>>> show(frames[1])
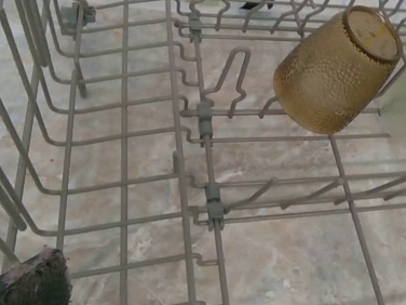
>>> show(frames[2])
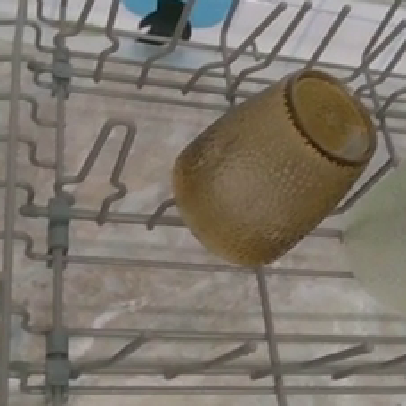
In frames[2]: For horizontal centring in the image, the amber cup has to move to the left.
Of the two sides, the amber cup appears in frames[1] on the right.
